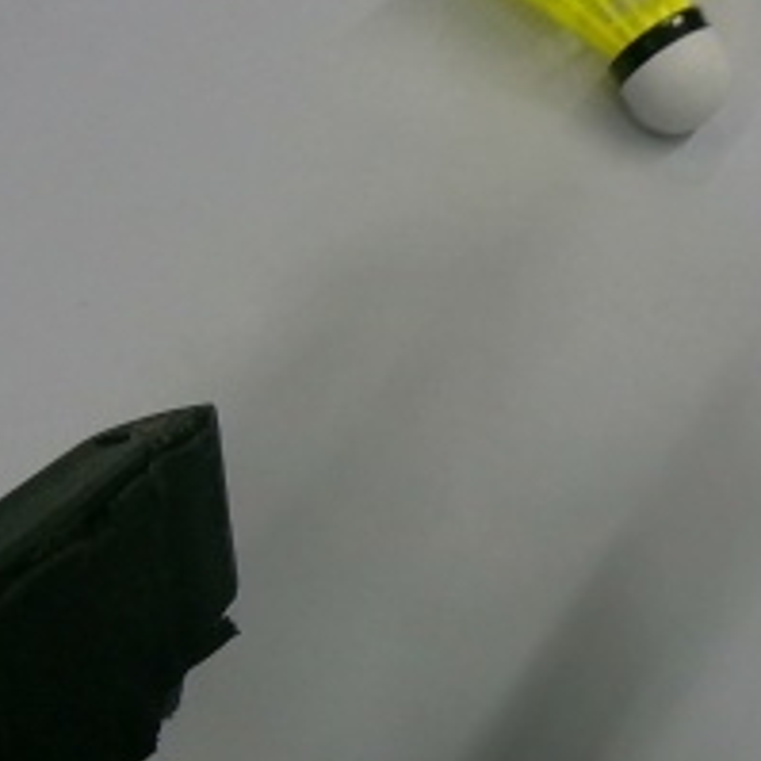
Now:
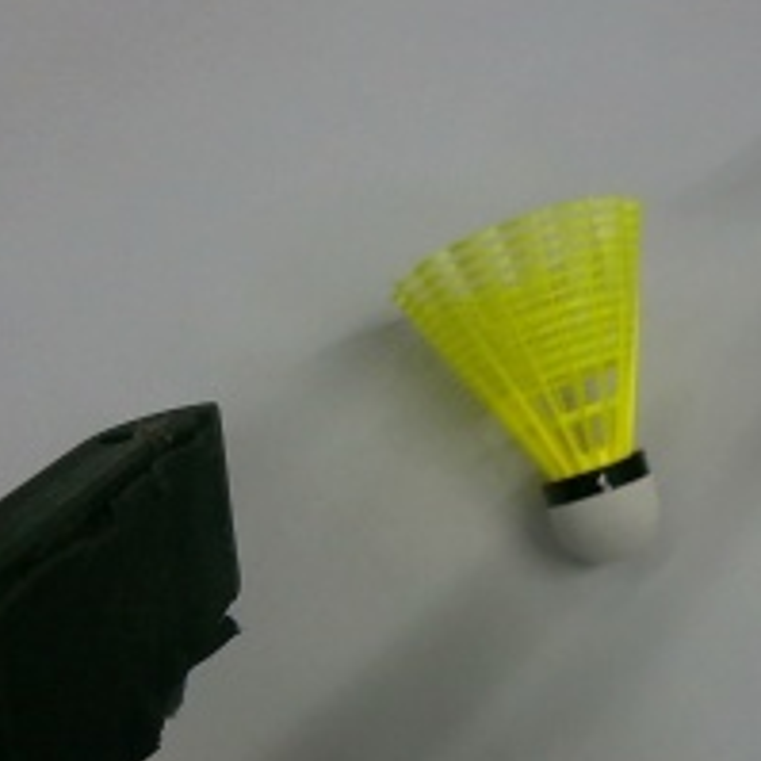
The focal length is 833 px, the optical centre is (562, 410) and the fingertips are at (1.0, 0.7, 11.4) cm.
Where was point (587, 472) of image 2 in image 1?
[648, 29]
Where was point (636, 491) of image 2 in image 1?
[698, 40]
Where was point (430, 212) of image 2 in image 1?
out of view
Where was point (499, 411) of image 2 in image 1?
[553, 14]
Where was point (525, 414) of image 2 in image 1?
[570, 5]
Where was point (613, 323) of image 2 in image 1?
out of view
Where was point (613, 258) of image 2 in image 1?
out of view
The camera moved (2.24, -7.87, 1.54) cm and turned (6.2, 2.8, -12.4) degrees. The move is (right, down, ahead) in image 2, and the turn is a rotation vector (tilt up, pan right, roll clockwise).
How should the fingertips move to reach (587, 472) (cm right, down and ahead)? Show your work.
Same point in image 1: (648, 29)
Lens distortion: small
With the camera's turn undone = (648, 29) rotated by (-6.2, -2.8, 12.4) degrees = (671, 156)
Disparity in y = 156 - 472 = -316 px
Pixels from centre = 156 - 410 = -254 px
Depth = (focal length × move down - pixels from centre × move ahead) / disparity = (833 × (-7.87) - (-254) × 1.54) / (-316) = (-6555.71 - (-391.16)) / (-316) = -6164.55 / (-316) = 19.5 cm
Right of the camera = (x - centre x) × depth / focal length = (587 - 562) × 19.5 / 833 = 0.6 cm
Down from the camera = (y - centre y) × depth / focal length = (472 - 410) × 19.5 / 833 = 1.5 cm
Offset = (right, down, depth) - fingertips = (0.6, 1.5, 19.5) - (1.0, 0.7, 11.4) = (-0.4, 0.8, 8.1) cm
Is that point where the fingertips would close? no
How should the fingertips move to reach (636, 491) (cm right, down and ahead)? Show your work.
Same point in image 1: (698, 40)
Lens distortion: small
With the camera's turn undone = (698, 40) rotated by (-6.2, -2.8, 12.4) degrees = (715, 177)
Disparity in y = 177 - 491 = -314 px
Pixels from centre = 177 - 410 = -233 px
Depth = (focal length × move down - pixels from centre × move ahead) / disparity = (833 × (-7.87) - (-233) × 1.54) / (-314) = (-6555.71 - (-358.82)) / (-314) = -6196.89 / (-314) = 19.7 cm
Right of the camera = (x - centre x) × depth / focal length = (636 - 562) × 19.7 / 833 = 1.8 cm
Down from the camera = (y - centre y) × depth / focal length = (491 - 410) × 19.7 / 833 = 1.9 cm
Offset = (right, down, depth) - fingertips = (1.8, 1.9, 19.7) - (1.0, 0.7, 11.4) = (0.8, 1.2, 8.3) cm
Is that point where the fingertips would close? no
